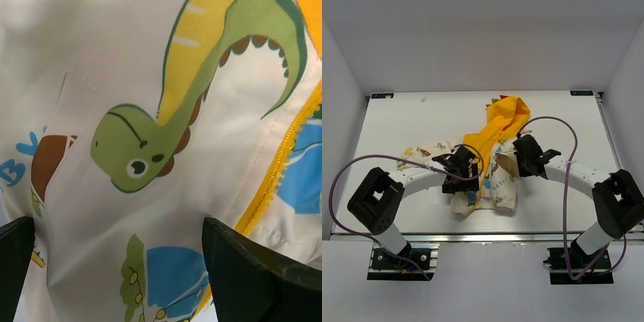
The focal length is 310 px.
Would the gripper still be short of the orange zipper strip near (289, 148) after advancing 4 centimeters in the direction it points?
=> No.
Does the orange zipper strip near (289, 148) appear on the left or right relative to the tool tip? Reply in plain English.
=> With respect to the fingers, the orange zipper strip near (289, 148) is located on the right.
